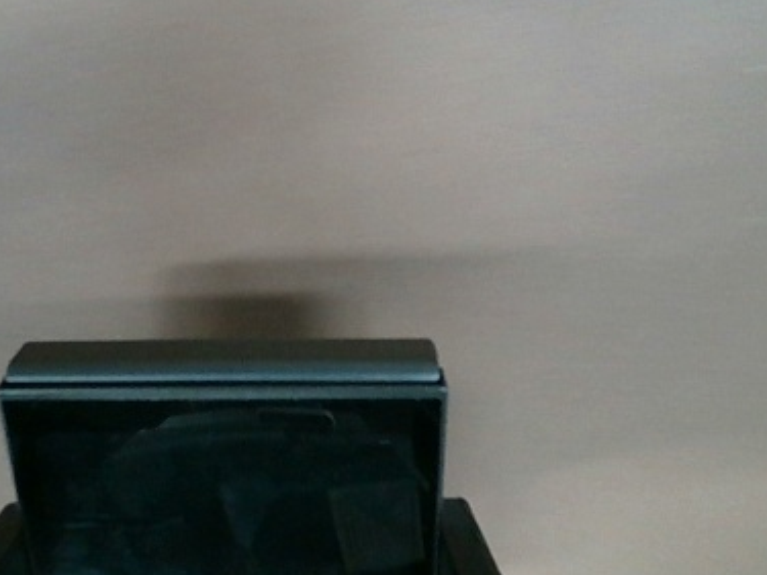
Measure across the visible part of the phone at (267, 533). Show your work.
True size ≈ 6.9 cm
Endpoints: (27, 533), (436, 533)
Size in the image = 436 - 27 = 409 px
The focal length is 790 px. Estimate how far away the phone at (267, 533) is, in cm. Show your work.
Distance from the camera = focal length × true size / size in the image = 790 × 6.9 / 409 = 13.3 cm
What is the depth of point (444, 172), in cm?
16.1
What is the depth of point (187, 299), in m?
0.171
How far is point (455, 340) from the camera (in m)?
0.174
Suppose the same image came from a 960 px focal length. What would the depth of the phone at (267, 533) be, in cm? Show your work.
Distance from the camera = focal length × true size / size in the image = 960 × 6.9 / 409 = 16.2 cm
